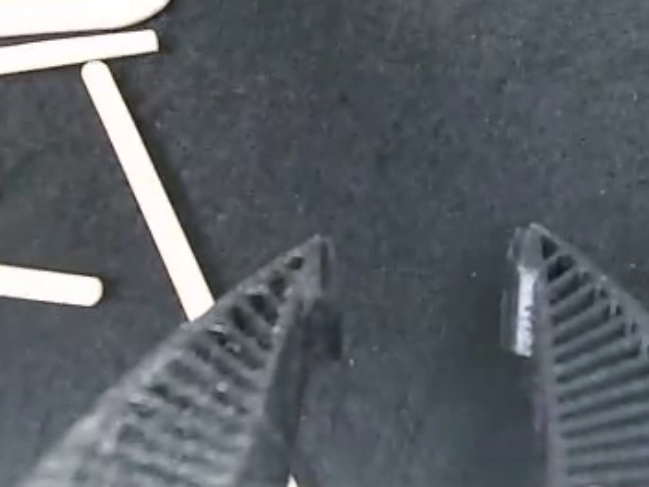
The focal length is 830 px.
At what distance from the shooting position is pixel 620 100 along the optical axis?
18.0cm

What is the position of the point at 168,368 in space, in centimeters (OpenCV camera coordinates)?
(-1.9, 1.5, 10.6)

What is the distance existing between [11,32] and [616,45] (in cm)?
13.5

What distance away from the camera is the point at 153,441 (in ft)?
0.32

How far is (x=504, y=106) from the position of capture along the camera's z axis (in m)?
0.18

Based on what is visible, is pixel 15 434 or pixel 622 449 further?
pixel 15 434

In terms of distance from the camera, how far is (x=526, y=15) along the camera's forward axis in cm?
18.6

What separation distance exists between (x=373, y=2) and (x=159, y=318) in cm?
8.5

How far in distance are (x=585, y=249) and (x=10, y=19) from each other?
5.28 inches

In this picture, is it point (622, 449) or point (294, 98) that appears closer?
point (622, 449)

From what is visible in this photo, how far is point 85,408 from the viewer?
0.17 m

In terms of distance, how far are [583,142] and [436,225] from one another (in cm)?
3.8

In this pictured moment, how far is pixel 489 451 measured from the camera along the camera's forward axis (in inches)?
6.50

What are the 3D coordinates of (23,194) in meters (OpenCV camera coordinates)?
(-0.063, -0.011, 0.187)

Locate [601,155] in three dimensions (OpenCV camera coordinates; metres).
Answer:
(0.061, -0.019, 0.177)

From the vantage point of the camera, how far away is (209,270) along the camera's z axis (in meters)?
0.18

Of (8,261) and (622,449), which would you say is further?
(8,261)

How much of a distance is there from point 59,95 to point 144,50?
0.02m

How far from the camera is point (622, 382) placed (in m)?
0.10

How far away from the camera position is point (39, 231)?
0.18 m
